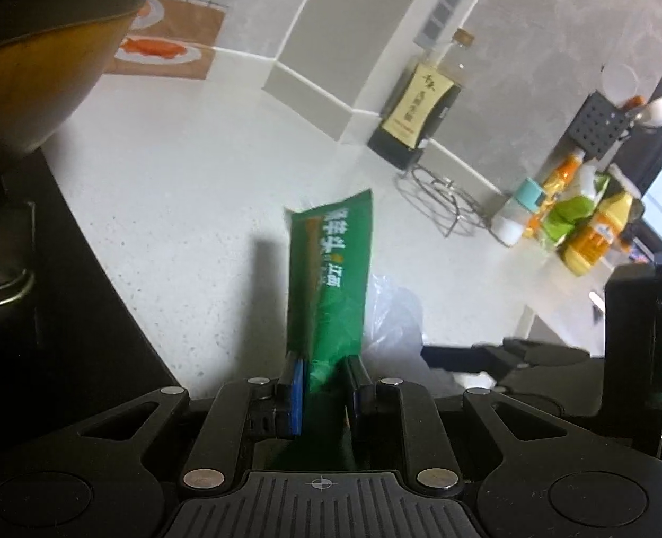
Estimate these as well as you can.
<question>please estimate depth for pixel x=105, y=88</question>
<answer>Around 38cm</answer>
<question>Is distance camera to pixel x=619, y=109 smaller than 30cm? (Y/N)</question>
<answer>N</answer>
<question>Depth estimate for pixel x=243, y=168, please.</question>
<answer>Around 39cm</answer>
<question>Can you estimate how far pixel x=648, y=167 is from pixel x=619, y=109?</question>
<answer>Around 42cm</answer>
